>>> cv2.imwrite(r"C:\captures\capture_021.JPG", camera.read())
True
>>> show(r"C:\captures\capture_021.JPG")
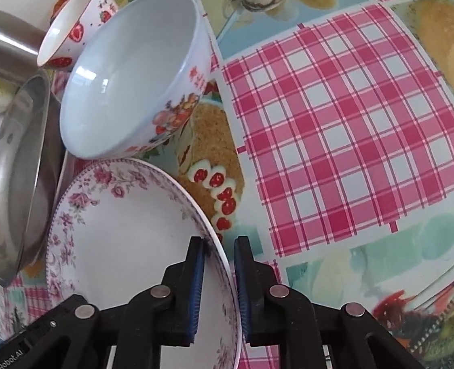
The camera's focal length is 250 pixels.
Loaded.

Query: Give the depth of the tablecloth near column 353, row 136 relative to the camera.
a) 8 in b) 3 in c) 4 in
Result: c)
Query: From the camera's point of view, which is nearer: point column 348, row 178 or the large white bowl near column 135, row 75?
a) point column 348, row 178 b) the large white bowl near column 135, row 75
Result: a)
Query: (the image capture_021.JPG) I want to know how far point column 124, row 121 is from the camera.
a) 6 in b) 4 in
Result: a)
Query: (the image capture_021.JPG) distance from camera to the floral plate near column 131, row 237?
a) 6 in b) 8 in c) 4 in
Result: a)
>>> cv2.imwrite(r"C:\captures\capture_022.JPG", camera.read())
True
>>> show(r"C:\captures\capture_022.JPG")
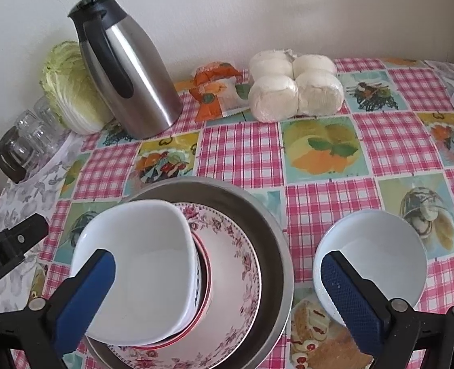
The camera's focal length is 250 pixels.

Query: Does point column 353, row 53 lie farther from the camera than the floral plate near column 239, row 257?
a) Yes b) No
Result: a)
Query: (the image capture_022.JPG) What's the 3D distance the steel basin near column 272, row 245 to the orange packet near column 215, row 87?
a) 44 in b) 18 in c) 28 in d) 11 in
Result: d)
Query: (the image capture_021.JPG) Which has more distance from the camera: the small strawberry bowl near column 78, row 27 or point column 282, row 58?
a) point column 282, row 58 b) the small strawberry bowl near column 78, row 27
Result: b)
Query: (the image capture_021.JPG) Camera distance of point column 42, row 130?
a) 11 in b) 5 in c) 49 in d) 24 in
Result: b)
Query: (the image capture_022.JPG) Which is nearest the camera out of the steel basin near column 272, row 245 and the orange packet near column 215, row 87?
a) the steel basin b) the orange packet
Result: a)
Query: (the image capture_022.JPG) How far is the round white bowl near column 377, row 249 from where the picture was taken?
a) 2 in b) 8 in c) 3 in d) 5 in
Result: b)
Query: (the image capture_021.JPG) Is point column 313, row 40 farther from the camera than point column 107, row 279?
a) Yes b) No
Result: b)
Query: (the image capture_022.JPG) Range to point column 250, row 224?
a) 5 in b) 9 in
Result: b)
